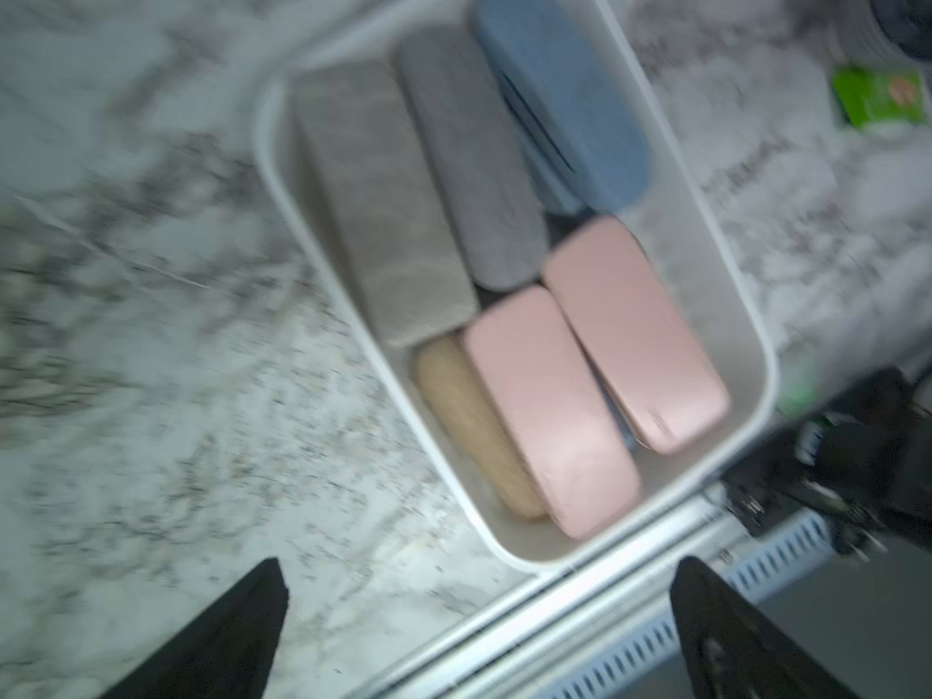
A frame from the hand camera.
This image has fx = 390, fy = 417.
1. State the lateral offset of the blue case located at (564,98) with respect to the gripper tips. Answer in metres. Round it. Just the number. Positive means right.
+0.06
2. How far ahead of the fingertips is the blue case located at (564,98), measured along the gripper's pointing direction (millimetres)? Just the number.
233
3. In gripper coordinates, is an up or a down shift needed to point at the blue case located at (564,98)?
up
